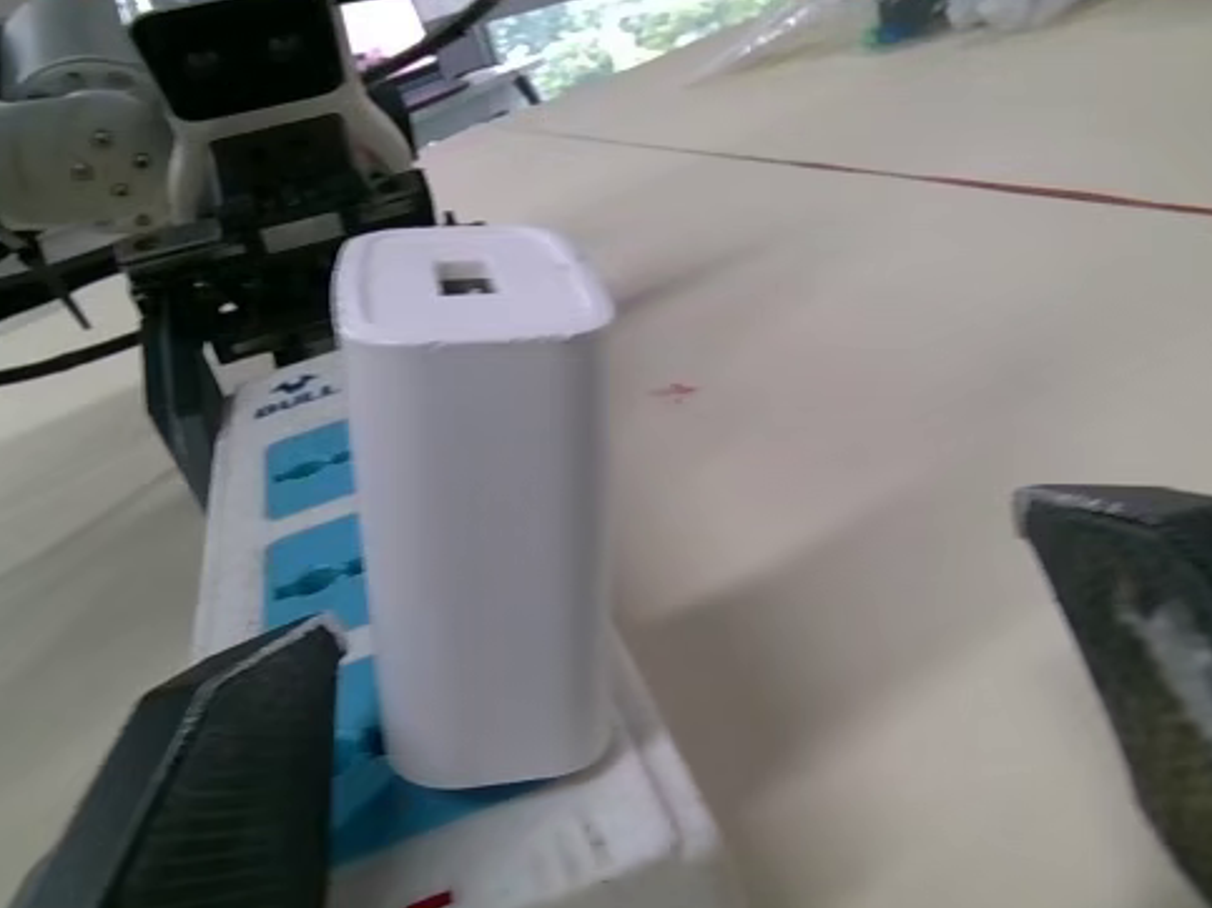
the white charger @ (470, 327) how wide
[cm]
2.1 cm.
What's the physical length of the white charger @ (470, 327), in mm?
56 mm.
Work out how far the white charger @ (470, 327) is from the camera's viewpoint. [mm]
79 mm.
